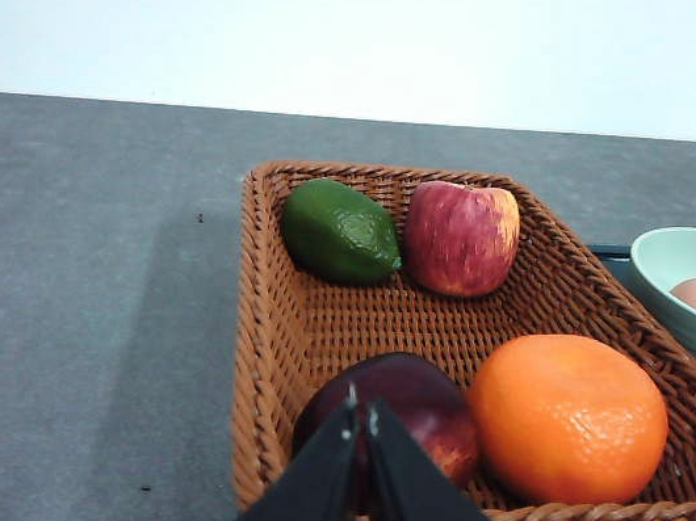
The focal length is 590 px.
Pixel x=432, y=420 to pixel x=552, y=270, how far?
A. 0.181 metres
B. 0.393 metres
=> A
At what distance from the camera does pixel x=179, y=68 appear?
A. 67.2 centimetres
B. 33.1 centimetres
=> A
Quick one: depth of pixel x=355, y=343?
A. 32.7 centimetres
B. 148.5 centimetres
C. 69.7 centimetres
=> A
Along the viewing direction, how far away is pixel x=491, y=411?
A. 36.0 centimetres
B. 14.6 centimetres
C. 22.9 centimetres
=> C
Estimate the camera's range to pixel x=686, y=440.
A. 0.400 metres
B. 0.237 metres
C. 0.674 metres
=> B
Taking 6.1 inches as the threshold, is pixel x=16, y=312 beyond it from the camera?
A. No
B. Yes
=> B
